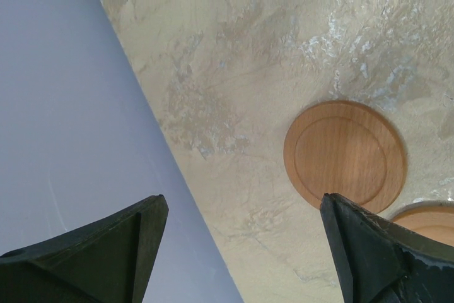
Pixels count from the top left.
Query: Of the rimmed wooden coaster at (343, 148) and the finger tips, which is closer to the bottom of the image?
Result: the finger tips
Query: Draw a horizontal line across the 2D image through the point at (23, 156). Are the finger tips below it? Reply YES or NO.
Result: YES
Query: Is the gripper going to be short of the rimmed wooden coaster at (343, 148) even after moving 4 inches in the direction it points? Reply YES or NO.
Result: NO
